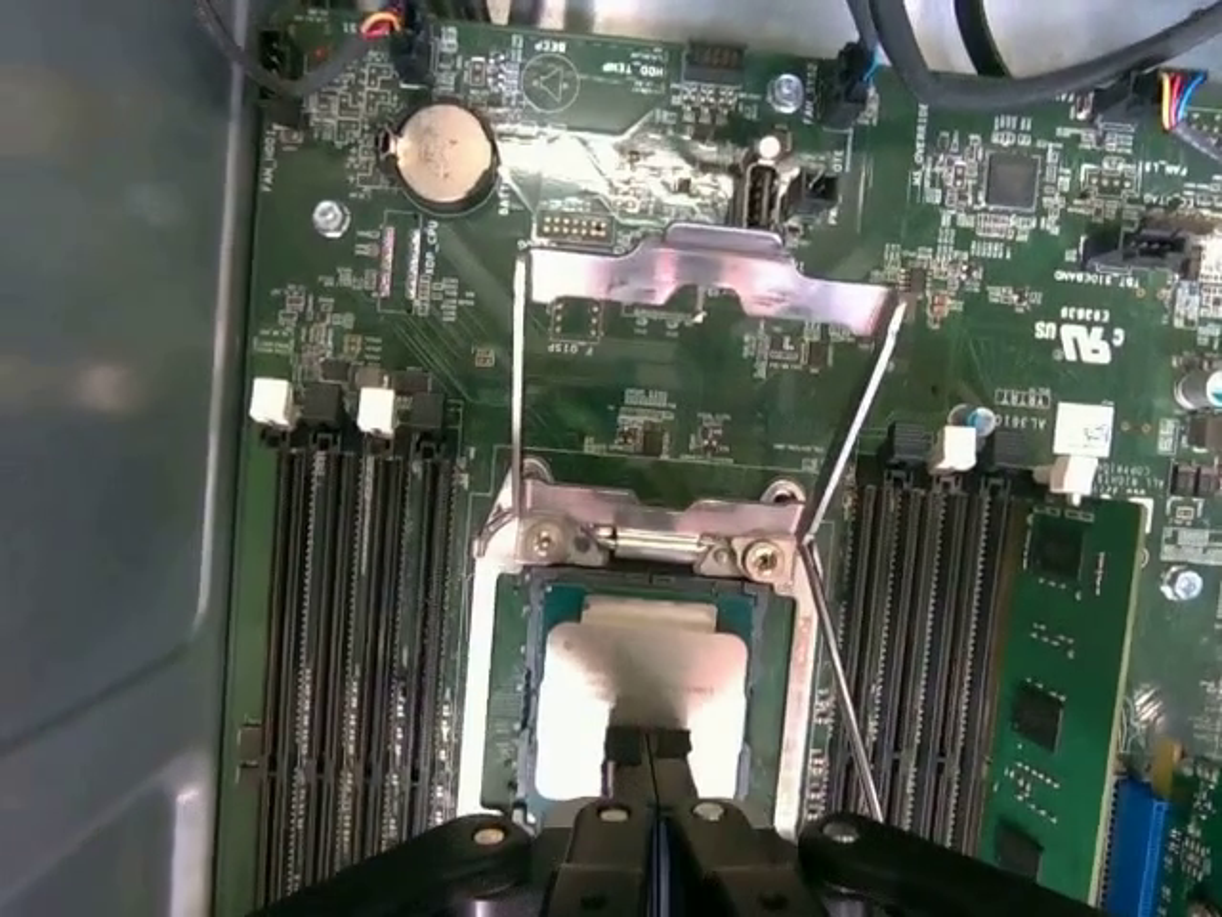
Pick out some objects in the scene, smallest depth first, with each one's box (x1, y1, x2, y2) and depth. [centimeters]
1. black cable: [195, 0, 374, 99]; 14.2 cm
2. black cable: [869, 0, 1222, 111]; 15.5 cm
3. green motherboard: [216, 21, 1222, 915]; 15.9 cm
4. metal CPU socket bracket: [458, 224, 905, 837]; 15.9 cm
5. black memory slot: [256, 447, 309, 906]; 15.9 cm
6. black memory slot: [353, 458, 409, 858]; 16.0 cm
7. black memory slot: [955, 493, 1022, 852]; 16.2 cm
8. black memory slot: [311, 453, 361, 883]; 16.2 cm
9. black memory slot: [403, 453, 453, 835]; 16.4 cm
10. black memory slot: [332, 453, 382, 871]; 16.5 cm
11. black memory slot: [890, 491, 953, 829]; 16.5 cm
12. blue connector: [1104, 778, 1169, 917]; 16.5 cm
13. black memory slot: [873, 489, 926, 823]; 16.5 cm
14. black memory slot: [829, 485, 882, 812]; 16.6 cm
15. black memory slot: [911, 493, 968, 837]; 16.6 cm

